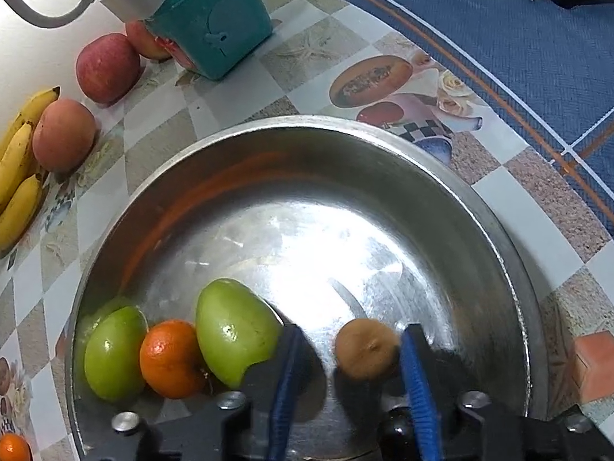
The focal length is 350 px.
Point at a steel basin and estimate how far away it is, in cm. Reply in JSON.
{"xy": [495, 228], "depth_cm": 11.6}
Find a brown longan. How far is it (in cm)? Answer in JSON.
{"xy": [367, 347], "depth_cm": 12.4}
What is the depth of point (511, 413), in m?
0.070
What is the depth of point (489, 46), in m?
0.187
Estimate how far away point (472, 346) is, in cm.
12.6
